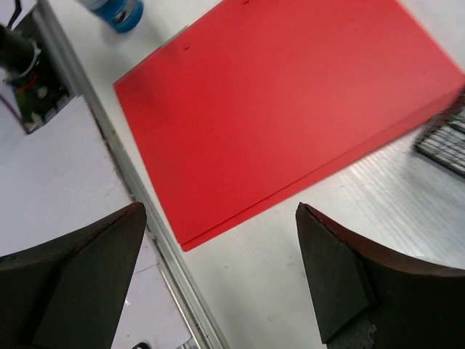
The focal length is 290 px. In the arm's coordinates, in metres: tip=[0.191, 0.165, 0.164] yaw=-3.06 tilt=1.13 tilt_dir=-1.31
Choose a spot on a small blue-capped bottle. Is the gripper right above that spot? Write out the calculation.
Small blue-capped bottle: pixel (121, 14)
Where the gripper would land: (279, 225)
Error right in the image ≈ -0.204 m
Error up in the image ≈ 0.286 m
Image right, in the arm's axes = (cos(yaw), sin(yaw)) = (cos(-3.06), sin(-3.06)) = (-0.997, -0.082)
Image up, in the arm's axes = (-sin(yaw), cos(yaw)) = (0.082, -0.997)
Move = error right × image right + error up × image up = -0.204 × (-0.997, -0.082) + 0.286 × (0.082, -0.997) = (0.227, -0.268) m
Goal = tip + move = (0.191, 0.165) + (0.227, -0.268) = (0.418, -0.103) m
Distance to move = √(0.227² + (-0.268)²) = 0.351 m
Lined up (within 0.02 m)? 0.351 ≥ 0.02, so no
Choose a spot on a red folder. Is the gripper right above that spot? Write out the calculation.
Red folder: pixel (273, 92)
Where the gripper would land: (279, 225)
Error right in the image ≈ -0.001 m
Error up in the image ≈ 0.141 m
Image right, in the arm's axes = (cos(yaw), sin(yaw)) = (cos(-3.06), sin(-3.06)) = (-0.997, -0.082)
Image up, in the arm's axes = (-sin(yaw), cos(yaw)) = (0.082, -0.997)
Move = error right × image right + error up × image up = -0.001 × (-0.997, -0.082) + 0.141 × (0.082, -0.997) = (0.013, -0.140) m
Goal = tip + move = (0.191, 0.165) + (0.013, -0.140) = (0.204, 0.025) m
Distance to move = √(0.013² + (-0.140)²) = 0.141 m
Lined up (within 0.02 m)? 0.141 ≥ 0.02, so no
